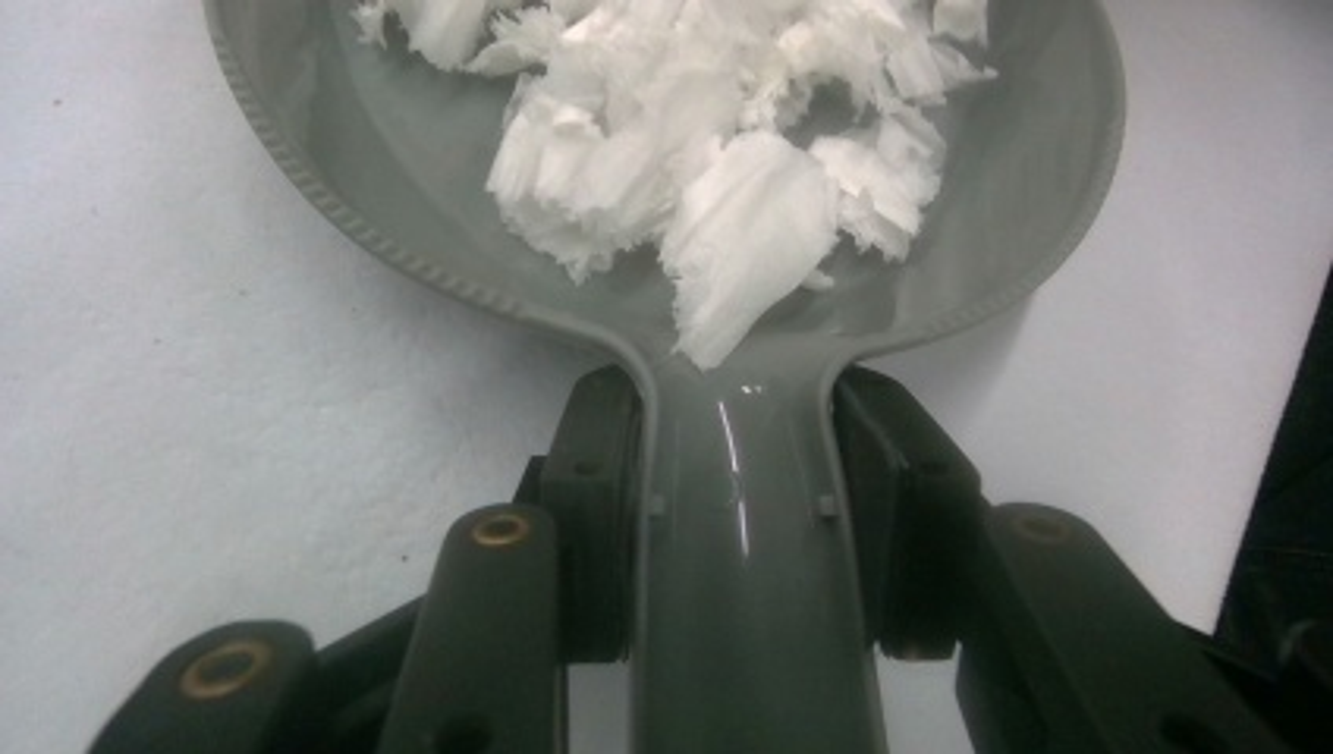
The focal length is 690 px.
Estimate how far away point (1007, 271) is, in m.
0.12
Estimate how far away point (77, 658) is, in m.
0.10
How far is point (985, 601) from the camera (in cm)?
6.5
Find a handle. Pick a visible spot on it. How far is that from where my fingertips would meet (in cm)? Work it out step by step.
Where the fingertips would meet: at (725, 422), depth ~ 11.4 cm
Handle: at (752, 661), depth ~ 7.4 cm
Forward = object depth - fingertip depth = 7.4 - 11.4 = -4.0 cm
Right of the fingertips ~ 0.0 cm
Down from the fingertips ~ 2.3 cm
Straight-line distance = sqrt(forward**2 + right**2 + down**2) = sqrt((-4.0)**2 + 0.0**2 + 2.3**2) = 4.6 cm
